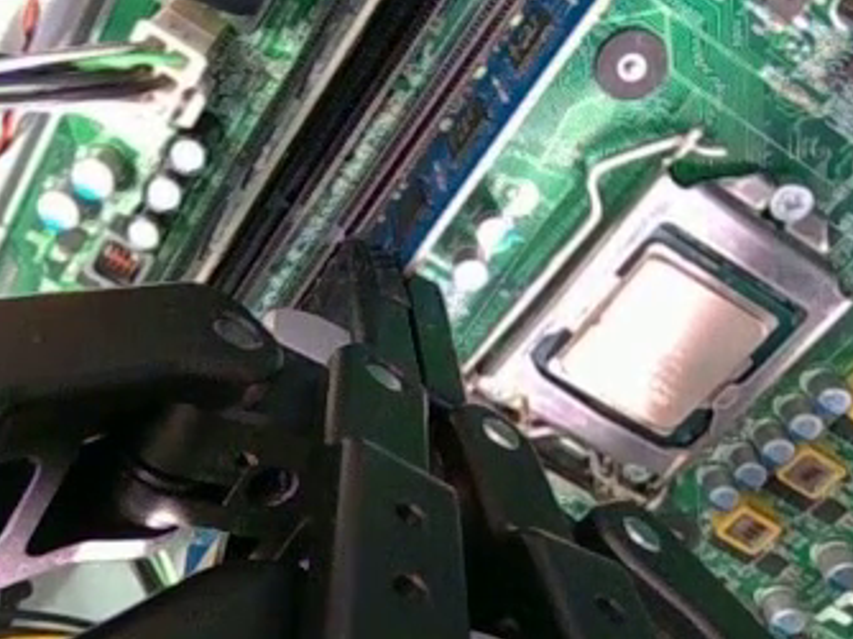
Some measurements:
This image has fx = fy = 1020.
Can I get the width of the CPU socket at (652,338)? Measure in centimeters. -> 5.7 centimeters wide.
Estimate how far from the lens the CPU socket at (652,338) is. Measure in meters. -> About 0.192 meters from the camera.
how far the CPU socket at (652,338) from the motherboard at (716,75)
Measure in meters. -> About 0.049 meters apart.
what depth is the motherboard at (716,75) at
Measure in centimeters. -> Maybe 17.0 centimeters.
